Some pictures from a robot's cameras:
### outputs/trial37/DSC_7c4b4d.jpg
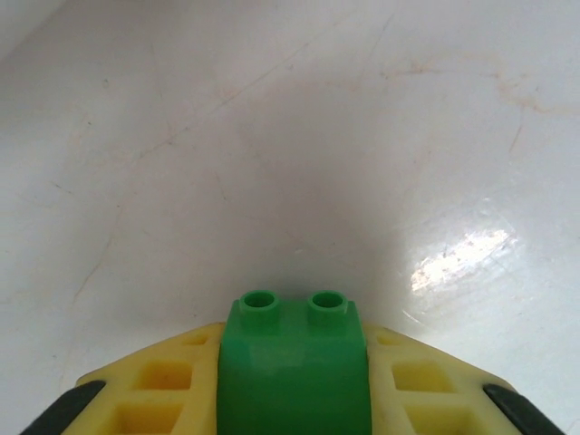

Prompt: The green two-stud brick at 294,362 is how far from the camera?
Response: approximately 6.8 centimetres

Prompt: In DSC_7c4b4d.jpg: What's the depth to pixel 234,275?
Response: approximately 10.1 centimetres

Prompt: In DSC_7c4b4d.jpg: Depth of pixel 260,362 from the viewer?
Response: approximately 7.3 centimetres

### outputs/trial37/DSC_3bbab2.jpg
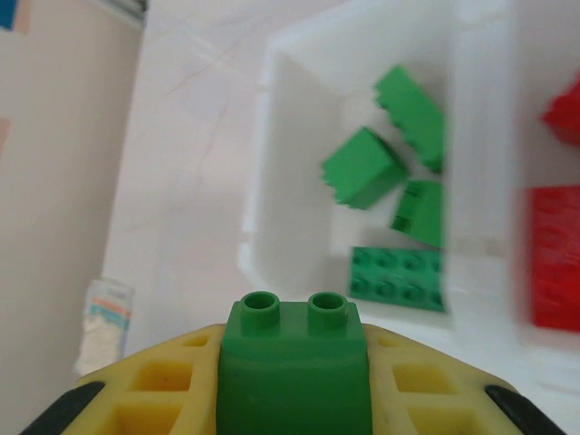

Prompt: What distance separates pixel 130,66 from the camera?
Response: approximately 57.7 centimetres

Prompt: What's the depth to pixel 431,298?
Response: approximately 18.5 centimetres

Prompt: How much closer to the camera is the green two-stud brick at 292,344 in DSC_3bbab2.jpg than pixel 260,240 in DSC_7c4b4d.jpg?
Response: 2.5 centimetres

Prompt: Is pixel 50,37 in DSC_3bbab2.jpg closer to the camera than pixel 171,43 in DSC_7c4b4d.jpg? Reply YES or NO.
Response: NO

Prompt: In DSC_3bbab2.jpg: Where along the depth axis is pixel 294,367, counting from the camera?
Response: approximately 7.1 centimetres

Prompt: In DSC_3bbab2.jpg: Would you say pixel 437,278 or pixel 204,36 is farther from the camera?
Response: pixel 204,36

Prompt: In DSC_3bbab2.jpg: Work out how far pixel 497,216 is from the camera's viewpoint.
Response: approximately 12.3 centimetres

